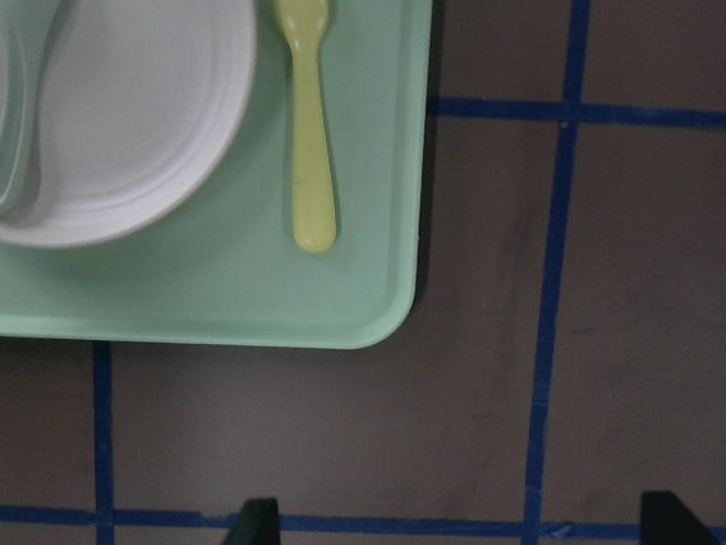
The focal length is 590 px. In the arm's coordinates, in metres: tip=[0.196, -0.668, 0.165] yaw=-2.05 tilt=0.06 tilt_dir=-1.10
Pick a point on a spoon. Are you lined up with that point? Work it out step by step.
Spoon: at (302, 5)
Spot straight below the gripper: (426, 380)
Error right in the image ≈ -0.059 m
Error up in the image ≈ 0.195 m
Image right, in the arm's axes = (cos(yaw), sin(yaw)) = (cos(-2.05), sin(-2.05)) = (-0.461, -0.887)
Image up, in the arm's axes = (-sin(yaw), cos(yaw)) = (0.887, -0.461)
Move = error right × image right + error up × image up = -0.059 × (-0.461, -0.887) + 0.195 × (0.887, -0.461) = (0.200, -0.038) m
Goal = tip + move = (0.196, -0.668) + (0.200, -0.038) = (0.396, -0.706) m
Length of the move = √(0.200² + (-0.038)²) = 0.204 m
Lined up (within 0.02 m)? 0.204 ≥ 0.02, so no
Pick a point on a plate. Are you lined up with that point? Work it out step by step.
Plate: at (148, 76)
Spot straight below the gripper: (426, 380)
Error right in the image ≈ -0.138 m
Error up in the image ≈ 0.162 m
Image right, in the arm's axes = (cos(yaw), sin(yaw)) = (cos(-2.05), sin(-2.05)) = (-0.461, -0.887)
Image up, in the arm's axes = (-sin(yaw), cos(yaw)) = (0.887, -0.461)
Move = error right × image right + error up × image up = -0.138 × (-0.461, -0.887) + 0.162 × (0.887, -0.461) = (0.207, 0.048) m
Goal = tip + move = (0.196, -0.668) + (0.207, 0.048) = (0.403, -0.620) m
Length of the move = √(0.207² + 0.048²) = 0.212 m
Lined up (within 0.02 m)? 0.212 ≥ 0.02, so no
